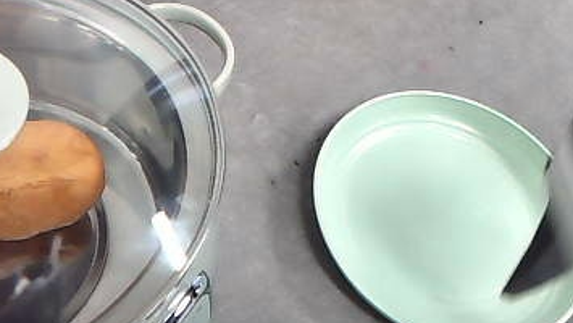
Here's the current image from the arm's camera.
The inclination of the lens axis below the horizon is 54°.
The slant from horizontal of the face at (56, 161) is 11°.
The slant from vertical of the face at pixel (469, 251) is 89°.
